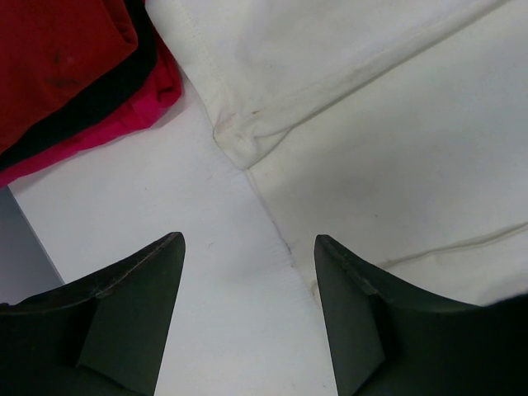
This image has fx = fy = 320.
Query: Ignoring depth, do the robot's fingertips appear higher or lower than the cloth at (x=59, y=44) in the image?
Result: The robot's fingertips are lower in the image.
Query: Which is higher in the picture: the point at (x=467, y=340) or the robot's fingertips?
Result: The robot's fingertips are higher in the picture.
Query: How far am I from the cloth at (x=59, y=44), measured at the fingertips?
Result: It measures 13.1 centimetres.
